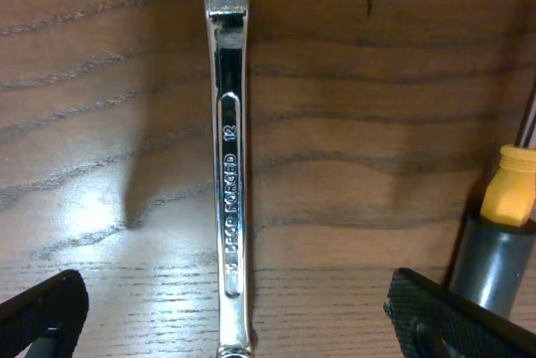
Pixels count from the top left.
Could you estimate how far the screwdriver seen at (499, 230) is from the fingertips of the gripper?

8.6 centimetres

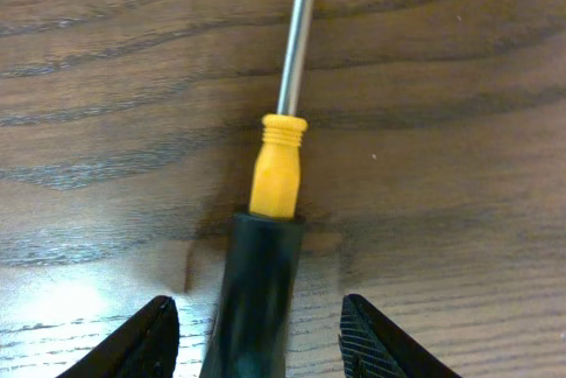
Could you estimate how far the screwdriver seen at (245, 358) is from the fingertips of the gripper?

0.8 centimetres

